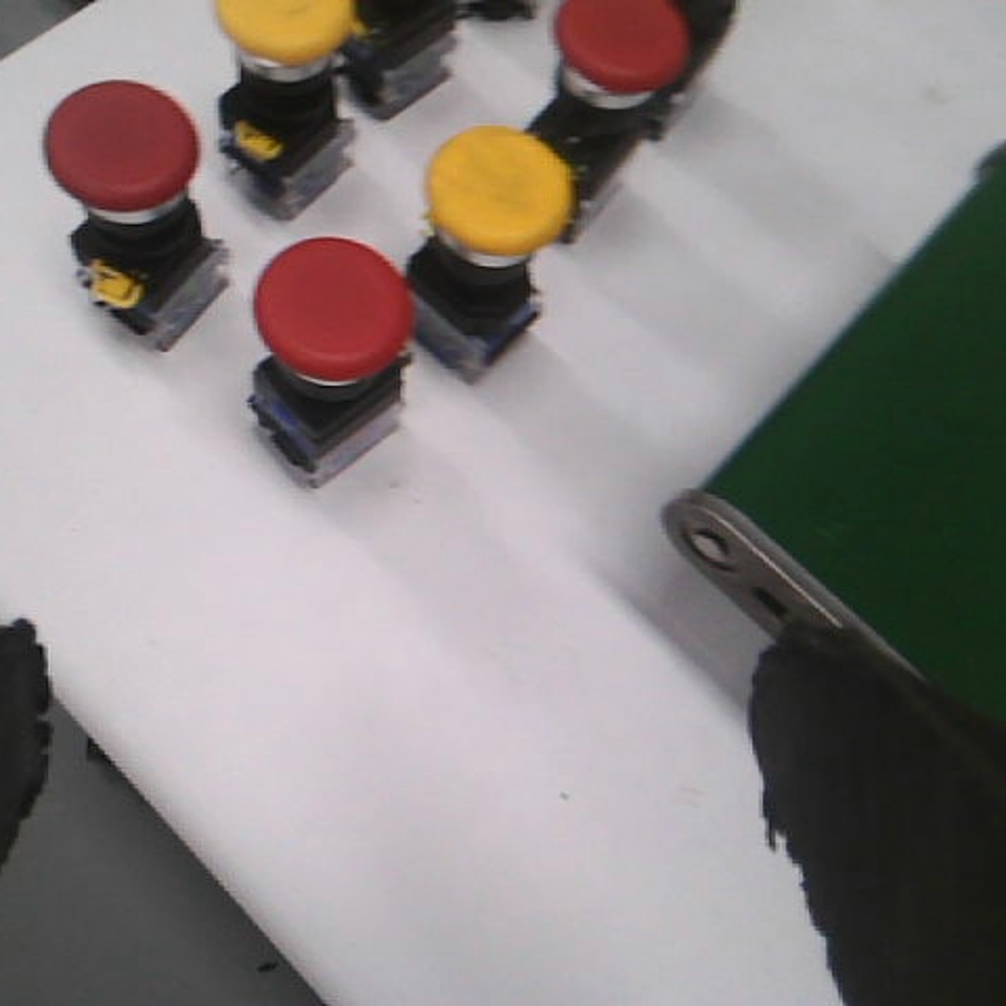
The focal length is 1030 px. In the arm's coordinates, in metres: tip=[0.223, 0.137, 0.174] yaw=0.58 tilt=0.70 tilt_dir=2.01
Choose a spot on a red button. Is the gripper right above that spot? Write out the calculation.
Red button: pixel (120, 141)
Where the gripper would land: (310, 791)
Gap right in the image ≈ -0.058 m
Gap up in the image ≈ 0.150 m
Image right, in the arm's axes = (cos(yaw), sin(yaw)) = (cos(0.58), sin(0.58)) = (0.836, 0.548)
Image up, in the arm's axes = (-sin(yaw), cos(yaw)) = (-0.548, 0.836)
Move = gap right × image right + gap up × image up = -0.058 × (0.836, 0.548) + 0.150 × (-0.548, 0.836) = (-0.131, 0.094) m
Goal = tip + move = (0.223, 0.137) + (-0.131, 0.094) = (0.092, 0.231) m
Length of the move = √((-0.131)² + 0.094²) = 0.161 m
Lined up (within 0.02 m)? 0.161 ≥ 0.02, so no
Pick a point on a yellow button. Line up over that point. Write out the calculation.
Yellow button: pixel (497, 187)
Where the gripper would land: (310, 791)
Gap right in the image ≈ 0.035 m
Gap up in the image ≈ 0.145 m
Image right, in the arm's axes = (cos(yaw), sin(yaw)) = (cos(0.58), sin(0.58)) = (0.836, 0.548)
Image up, in the arm's axes = (-sin(yaw), cos(yaw)) = (-0.548, 0.836)
Move = gap right × image right + gap up × image up = 0.035 × (0.836, 0.548) + 0.145 × (-0.548, 0.836) = (-0.050, 0.140) m
Goal = tip + move = (0.223, 0.137) + (-0.050, 0.140) = (0.173, 0.277) m
Length of the move = √((-0.050)² + 0.140²) = 0.149 m
Lined up to begin with (within 0.02 m)? 0.149 ≥ 0.02, so no
